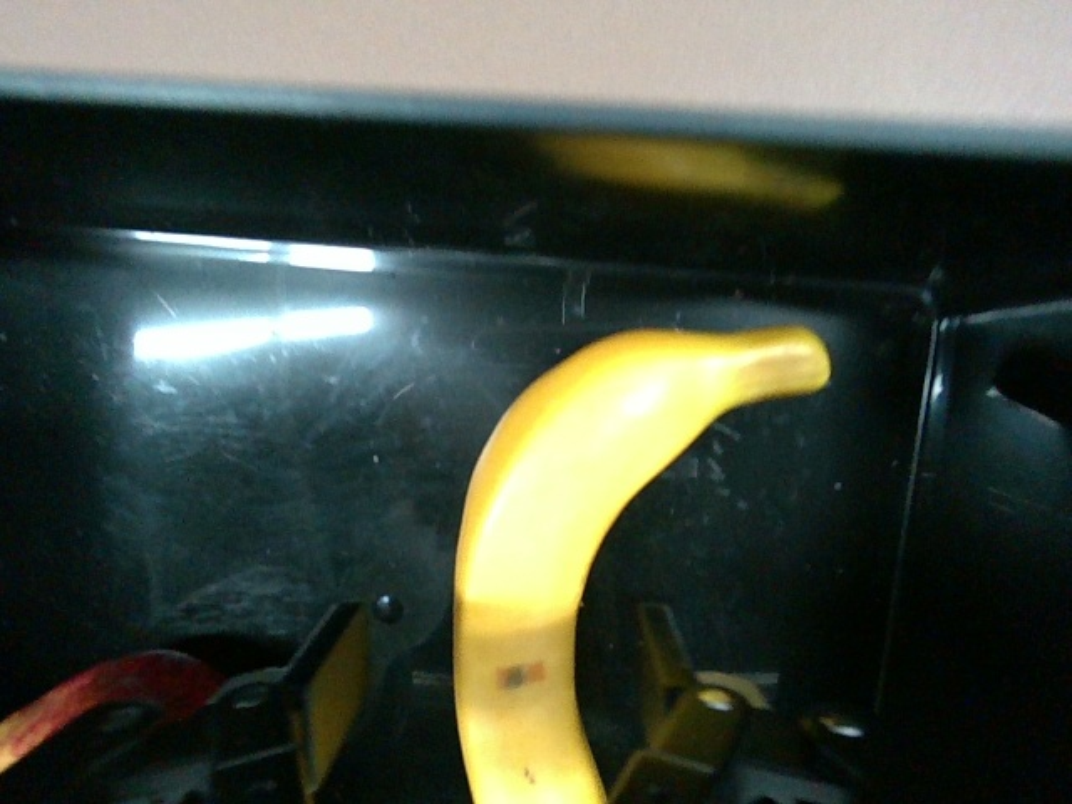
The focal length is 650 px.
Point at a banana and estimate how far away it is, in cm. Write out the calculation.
Pixel: (615, 411)
Endpoints: (466, 770), (698, 334)
Size in pixels = √((698 − 466)² + (770 − 334)²) = 494 px
Actual size ≈ 12.0 cm
Depth = focal length × actual size ÷ size in pixels = 650 × 12.0 ÷ 494 = 15.8 cm
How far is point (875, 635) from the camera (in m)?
0.188
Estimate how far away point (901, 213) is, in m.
0.115
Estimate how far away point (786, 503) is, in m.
0.185
